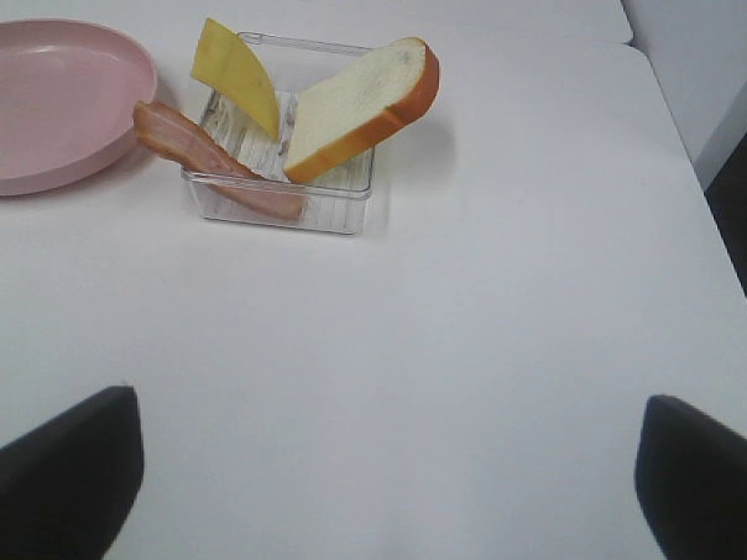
How far is the bread slice @ column 386, row 89 displaced vertically from the end effector's aim, in the end effector frame, in centimetres? Format: JSON Use signs: + is up.
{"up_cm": 3.8}
How far is the crust @ column 400, row 114 displaced vertically from the end effector's aim, in the end effector frame, in centimetres? Format: JSON Count up as positive.
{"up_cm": 2.3}
How far is the yellow cheese slice @ column 226, row 64 displaced vertically from the end effector's aim, in the end effector frame, in centimetres? Format: JSON Count up as positive.
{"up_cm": 5.2}
